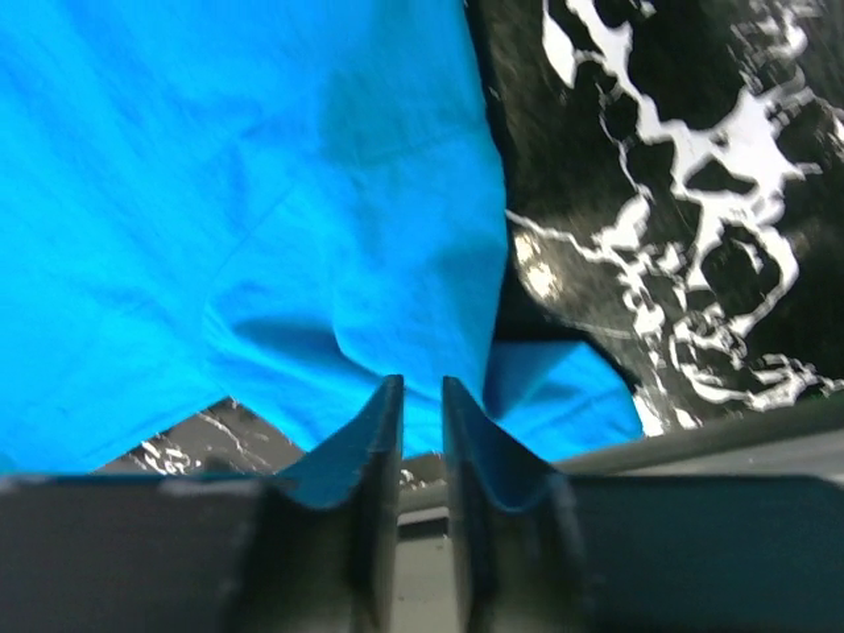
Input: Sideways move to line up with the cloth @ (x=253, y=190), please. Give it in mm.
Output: Around 58 millimetres left.
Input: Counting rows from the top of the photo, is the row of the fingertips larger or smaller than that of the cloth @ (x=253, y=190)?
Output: The row number is larger for the fingertips.
